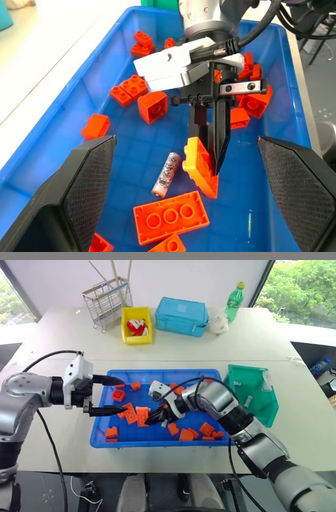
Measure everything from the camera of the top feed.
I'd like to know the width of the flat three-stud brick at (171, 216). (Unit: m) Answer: Approximately 0.027 metres
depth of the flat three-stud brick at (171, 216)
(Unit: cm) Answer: Approximately 16.7 centimetres
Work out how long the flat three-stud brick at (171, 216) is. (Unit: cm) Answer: Approximately 5.7 centimetres
